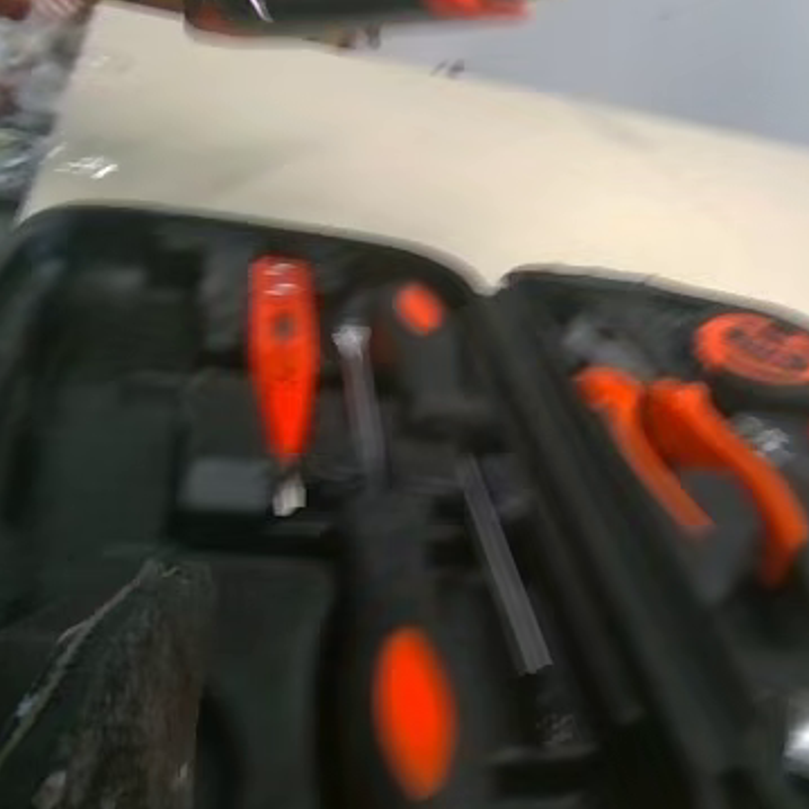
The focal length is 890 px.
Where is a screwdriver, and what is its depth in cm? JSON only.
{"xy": [280, 285], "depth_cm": 27.1}
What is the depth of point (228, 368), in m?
0.252
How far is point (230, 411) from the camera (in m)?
0.215
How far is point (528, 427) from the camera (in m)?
0.237
